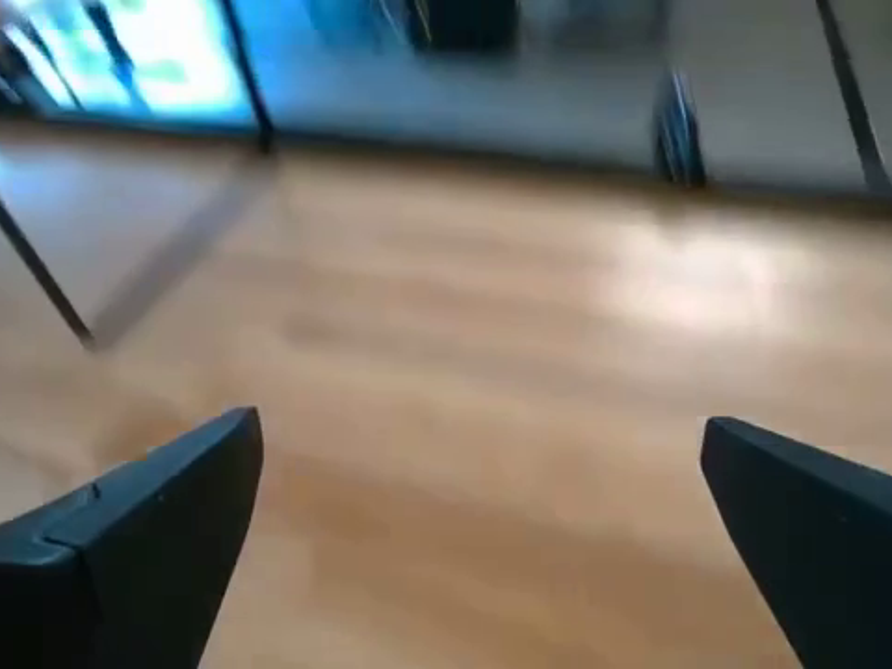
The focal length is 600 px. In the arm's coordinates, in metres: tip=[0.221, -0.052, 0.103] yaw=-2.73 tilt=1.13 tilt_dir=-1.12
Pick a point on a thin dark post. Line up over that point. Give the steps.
Thin dark post: at (43, 277)
Going straight down, the gripper lands at: (501, 656)
Error right in the picture ≈ -0.211 m
Error up in the picture ≈ 0.160 m
Picture right, in the arm's axes = (cos(yaw), sin(yaw)) = (cos(-2.73), sin(-2.73)) = (-0.916, -0.400)
Picture up, in the arm's axes = (-sin(yaw), cos(yaw)) = (0.400, -0.916)
Move = error right * picture right + error up * picture up = -0.211 * (-0.916, -0.400) + 0.160 * (0.400, -0.916) = (0.257, -0.062) m
New position = tip + move = (0.221, -0.052) + (0.257, -0.062) = (0.478, -0.114) m
Distance to move = sqrt(0.257^2 + (-0.062)^2) = 0.264 m
Lined up before the move (within 0.02 m)? 0.264 >= 0.02, so no
